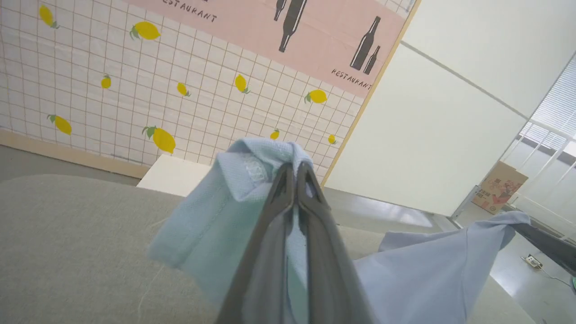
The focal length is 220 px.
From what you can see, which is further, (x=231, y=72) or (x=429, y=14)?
(x=429, y=14)

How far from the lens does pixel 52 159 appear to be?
79.3cm

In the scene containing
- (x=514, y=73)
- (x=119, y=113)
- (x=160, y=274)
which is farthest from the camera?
(x=514, y=73)

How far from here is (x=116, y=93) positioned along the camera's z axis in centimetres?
72.3

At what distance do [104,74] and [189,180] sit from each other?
0.439 meters

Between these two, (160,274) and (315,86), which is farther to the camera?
(315,86)

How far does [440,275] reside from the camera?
271 millimetres

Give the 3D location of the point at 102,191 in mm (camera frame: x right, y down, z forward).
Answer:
(-301, 63, 348)

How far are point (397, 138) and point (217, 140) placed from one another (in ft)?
2.989

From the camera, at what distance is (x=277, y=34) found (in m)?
0.713

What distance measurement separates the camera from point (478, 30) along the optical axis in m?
0.934

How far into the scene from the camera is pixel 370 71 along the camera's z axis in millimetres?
815

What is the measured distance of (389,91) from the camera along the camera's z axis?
3.396 ft

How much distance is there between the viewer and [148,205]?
1.160 ft

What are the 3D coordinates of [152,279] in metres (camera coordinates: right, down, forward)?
(-0.159, 0.151, 0.252)

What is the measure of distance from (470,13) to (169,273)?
4.409ft

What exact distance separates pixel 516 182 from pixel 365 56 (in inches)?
89.10

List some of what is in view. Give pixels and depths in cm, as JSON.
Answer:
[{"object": "brown cardboard box", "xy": [499, 186], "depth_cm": 202.4}]
